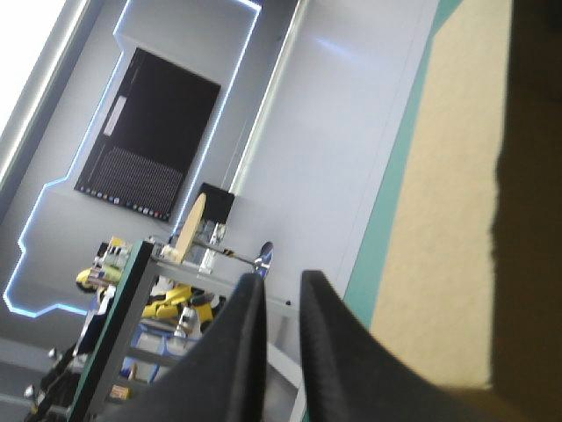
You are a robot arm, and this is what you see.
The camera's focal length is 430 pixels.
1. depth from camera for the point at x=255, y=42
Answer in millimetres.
4177 mm
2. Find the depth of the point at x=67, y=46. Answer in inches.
152.9 in
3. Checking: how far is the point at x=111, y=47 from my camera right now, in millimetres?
3955 mm
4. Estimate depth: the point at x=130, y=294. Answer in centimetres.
168.3 cm
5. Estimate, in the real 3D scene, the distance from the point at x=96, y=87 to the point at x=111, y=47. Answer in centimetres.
39.1 cm
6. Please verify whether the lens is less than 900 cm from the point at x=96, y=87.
Yes
